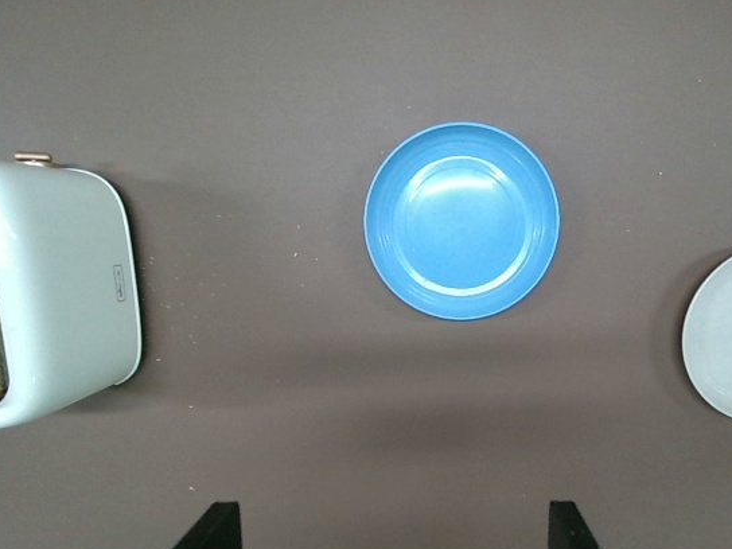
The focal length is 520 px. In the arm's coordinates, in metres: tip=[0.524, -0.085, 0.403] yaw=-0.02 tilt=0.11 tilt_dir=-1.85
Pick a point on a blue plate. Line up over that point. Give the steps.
Blue plate: pixel (462, 209)
Going straight down, the gripper lands at: (430, 300)
Gap right in the picture ~ 0.035 m
Gap up in the picture ~ 0.095 m
Picture right, in the arm's axes = (cos(yaw), sin(yaw)) = (cos(-0.02), sin(-0.02)) = (1.000, -0.020)
Picture up, in the arm's axes = (-sin(yaw), cos(yaw)) = (0.020, 1.000)
Move = gap right * picture right + gap up * picture up = 0.035 * (1.000, -0.020) + 0.095 * (0.020, 1.000) = (0.037, 0.094) m
Goal = tip + move = (0.524, -0.085) + (0.037, 0.094) = (0.561, 0.009) m
Distance to move = sqrt(0.037**2 + 0.094**2) = 0.101 m
Lined up already (within 0.02 m)? 0.101 >= 0.02, so no
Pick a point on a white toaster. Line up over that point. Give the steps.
White toaster: pixel (67, 323)
Going straight down, the gripper lands at: (430, 300)
Gap right in the picture ~ -0.313 m
Gap up in the picture ~ 0.004 m
Picture right, in the arm's axes = (cos(yaw), sin(yaw)) = (cos(-0.02), sin(-0.02)) = (1.000, -0.020)
Picture up, in the arm's axes = (-sin(yaw), cos(yaw)) = (0.020, 1.000)
Move = gap right * picture right + gap up * picture up = -0.313 * (1.000, -0.020) + 0.004 * (0.020, 1.000) = (-0.313, 0.010) m
Goal = tip + move = (0.524, -0.085) + (-0.313, 0.010) = (0.211, -0.075) m
Distance to move = sqrt((-0.313)**2 + 0.010**2) = 0.313 m
Lined up already (within 0.02 m)? 0.313 >= 0.02, so no
